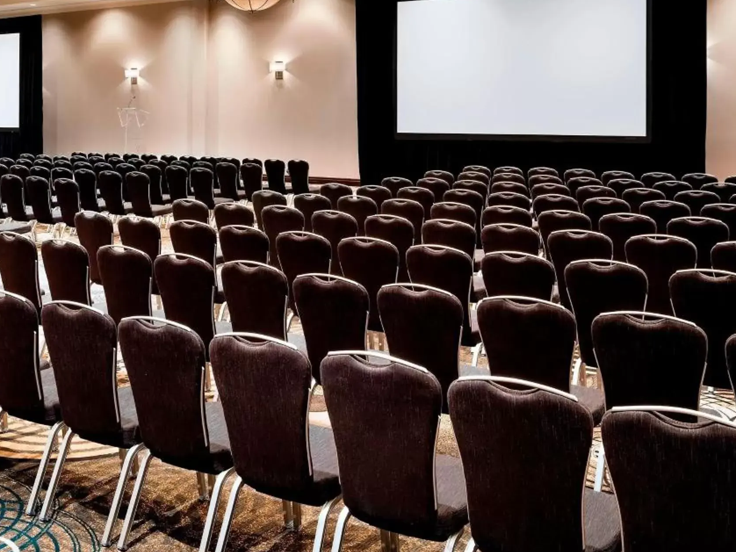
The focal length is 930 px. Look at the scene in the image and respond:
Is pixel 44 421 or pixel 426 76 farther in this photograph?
pixel 426 76

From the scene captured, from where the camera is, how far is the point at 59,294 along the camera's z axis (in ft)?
18.2

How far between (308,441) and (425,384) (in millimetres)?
511

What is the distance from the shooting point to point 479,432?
2.64 metres

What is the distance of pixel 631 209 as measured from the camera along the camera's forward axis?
8.63 m

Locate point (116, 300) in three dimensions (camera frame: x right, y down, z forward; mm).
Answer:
(-1457, 143, 5259)

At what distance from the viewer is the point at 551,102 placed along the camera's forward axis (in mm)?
15807

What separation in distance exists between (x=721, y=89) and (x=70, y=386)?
1392 cm

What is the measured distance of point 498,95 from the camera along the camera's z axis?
53.3 ft

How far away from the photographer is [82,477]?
4.02m

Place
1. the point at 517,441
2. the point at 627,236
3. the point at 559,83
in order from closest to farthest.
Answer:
1. the point at 517,441
2. the point at 627,236
3. the point at 559,83

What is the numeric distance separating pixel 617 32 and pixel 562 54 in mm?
903

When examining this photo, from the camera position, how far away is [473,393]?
261cm

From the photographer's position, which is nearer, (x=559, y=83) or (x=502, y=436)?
(x=502, y=436)

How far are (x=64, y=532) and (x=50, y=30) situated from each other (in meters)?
20.4

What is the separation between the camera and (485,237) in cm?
647

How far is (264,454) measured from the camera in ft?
10.2

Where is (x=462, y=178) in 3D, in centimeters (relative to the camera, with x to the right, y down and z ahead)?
(113, -120, 1149)

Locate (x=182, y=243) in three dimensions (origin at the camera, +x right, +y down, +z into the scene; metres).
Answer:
(-1.31, -0.23, 6.47)

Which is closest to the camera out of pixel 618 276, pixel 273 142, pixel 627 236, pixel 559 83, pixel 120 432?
pixel 120 432

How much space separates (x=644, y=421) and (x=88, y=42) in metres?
20.8

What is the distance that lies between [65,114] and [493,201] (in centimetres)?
1542

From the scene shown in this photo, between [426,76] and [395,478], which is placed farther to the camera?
[426,76]
